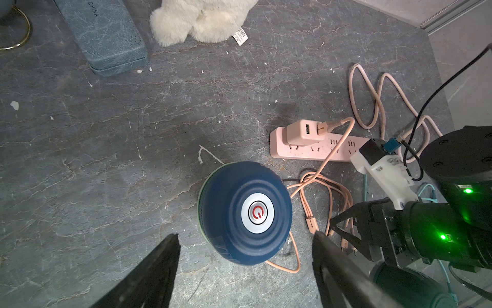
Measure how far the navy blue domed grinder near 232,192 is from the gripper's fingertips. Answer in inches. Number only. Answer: 1.8
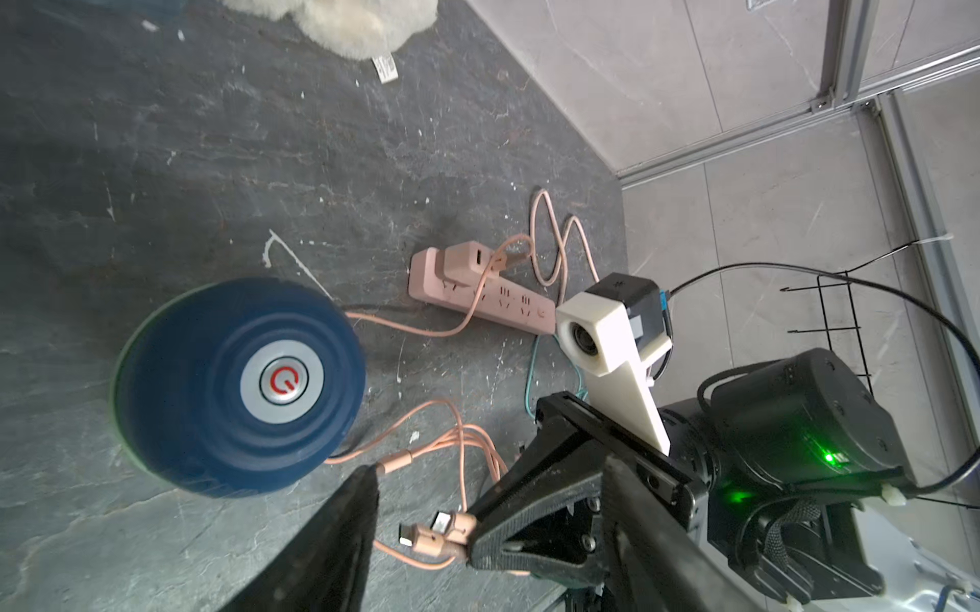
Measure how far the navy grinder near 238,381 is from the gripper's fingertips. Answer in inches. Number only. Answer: 3.8
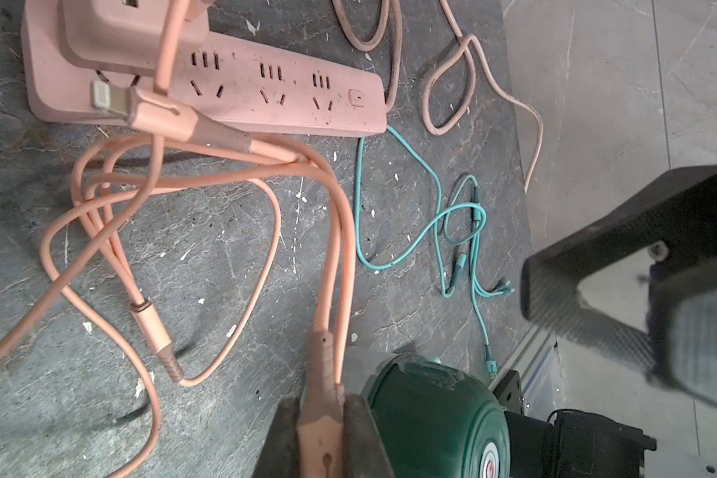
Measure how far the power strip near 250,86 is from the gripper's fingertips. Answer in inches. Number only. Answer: 6.6
